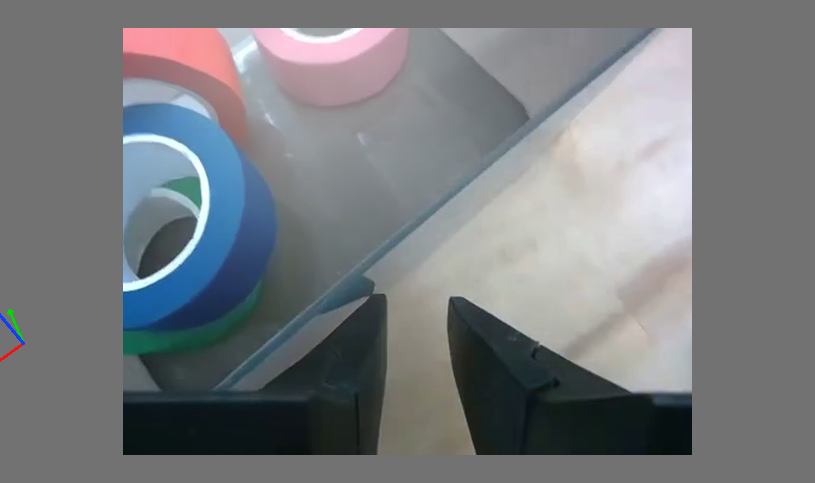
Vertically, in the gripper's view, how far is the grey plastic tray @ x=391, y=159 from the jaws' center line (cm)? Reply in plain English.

It's 3.3 cm up.

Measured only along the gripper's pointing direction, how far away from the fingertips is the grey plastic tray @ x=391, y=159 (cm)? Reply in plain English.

Roughly 7.7 cm.

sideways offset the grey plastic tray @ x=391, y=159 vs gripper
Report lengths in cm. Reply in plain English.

Something like 0.6 cm left.

